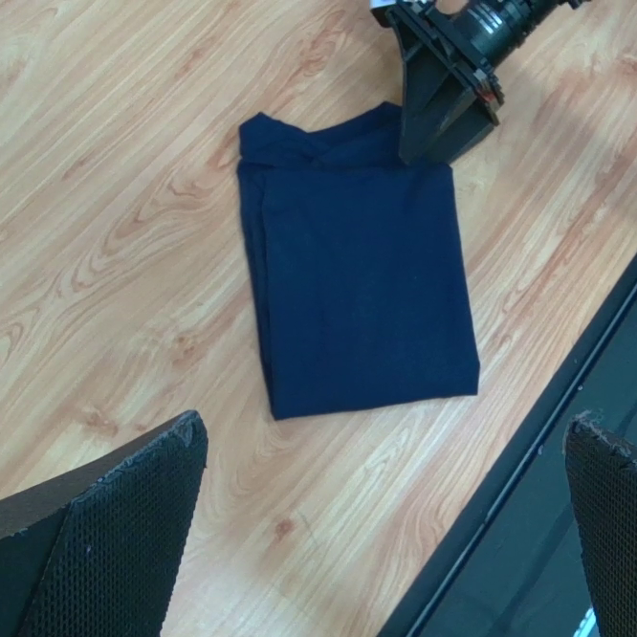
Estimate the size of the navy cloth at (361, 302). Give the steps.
True size ≈ 26.2 cm
Endpoints: (336, 125), (376, 406)
Size in pixels = √((376 − 336)² + (406 − 125)²) = 284 px
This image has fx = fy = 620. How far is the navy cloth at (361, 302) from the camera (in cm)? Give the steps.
Distance = focal length × true size / size in pixels = 620 × 26.2 / 284 = 57.2 cm
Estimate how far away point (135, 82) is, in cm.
54.5
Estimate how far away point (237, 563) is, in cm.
49.8
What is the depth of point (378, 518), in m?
0.53
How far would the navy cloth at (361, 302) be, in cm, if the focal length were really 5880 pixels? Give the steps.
Distance = focal length × true size / size in pixels = 5880 × 26.2 / 284 = 542.5 cm
